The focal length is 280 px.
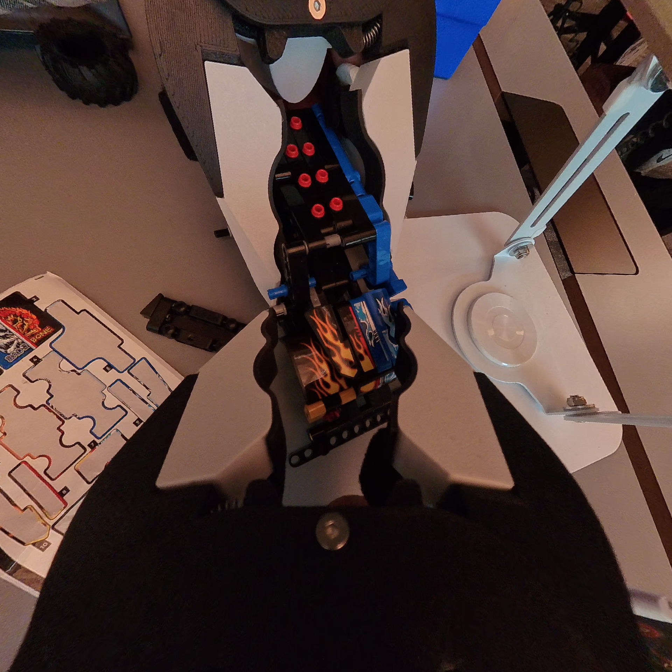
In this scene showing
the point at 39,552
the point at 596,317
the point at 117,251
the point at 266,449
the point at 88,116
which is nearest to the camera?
the point at 266,449

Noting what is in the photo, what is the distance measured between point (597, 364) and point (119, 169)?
1.363 feet

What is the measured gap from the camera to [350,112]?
0.121m

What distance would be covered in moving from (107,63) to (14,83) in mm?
71

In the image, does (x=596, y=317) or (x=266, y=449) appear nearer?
(x=266, y=449)

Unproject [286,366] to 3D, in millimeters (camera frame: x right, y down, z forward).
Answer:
(-33, 21, 187)

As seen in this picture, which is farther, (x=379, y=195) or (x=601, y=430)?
(x=601, y=430)

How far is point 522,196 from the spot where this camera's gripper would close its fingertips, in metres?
0.278

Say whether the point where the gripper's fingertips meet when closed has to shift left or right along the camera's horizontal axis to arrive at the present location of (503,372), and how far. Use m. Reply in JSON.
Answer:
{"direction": "right", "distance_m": 0.127}

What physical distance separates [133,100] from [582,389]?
42.8cm

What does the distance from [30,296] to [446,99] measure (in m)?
0.418

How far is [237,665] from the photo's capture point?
0.036 metres

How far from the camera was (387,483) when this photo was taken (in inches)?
6.97

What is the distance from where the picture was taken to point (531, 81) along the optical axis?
376 millimetres

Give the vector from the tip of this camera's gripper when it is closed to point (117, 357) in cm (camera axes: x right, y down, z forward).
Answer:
(-12.9, 2.7, 1.3)

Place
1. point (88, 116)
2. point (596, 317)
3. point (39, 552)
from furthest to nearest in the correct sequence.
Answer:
point (596, 317) → point (88, 116) → point (39, 552)

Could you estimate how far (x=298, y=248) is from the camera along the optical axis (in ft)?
0.379

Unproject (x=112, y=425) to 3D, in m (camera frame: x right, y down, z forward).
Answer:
(-0.122, 0.049, 0.154)

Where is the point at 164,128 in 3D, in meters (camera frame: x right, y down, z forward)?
(-0.134, -0.163, 0.221)

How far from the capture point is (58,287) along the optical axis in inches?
6.64

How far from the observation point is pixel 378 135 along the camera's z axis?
124 mm

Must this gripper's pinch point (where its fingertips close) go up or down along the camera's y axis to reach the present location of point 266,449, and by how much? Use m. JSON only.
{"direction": "down", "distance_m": 0.043}

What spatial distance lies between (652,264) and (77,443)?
0.533 meters

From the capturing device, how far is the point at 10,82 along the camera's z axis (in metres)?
0.202

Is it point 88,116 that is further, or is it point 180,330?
point 88,116

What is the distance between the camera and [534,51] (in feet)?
1.327

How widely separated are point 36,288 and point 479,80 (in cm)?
48.8
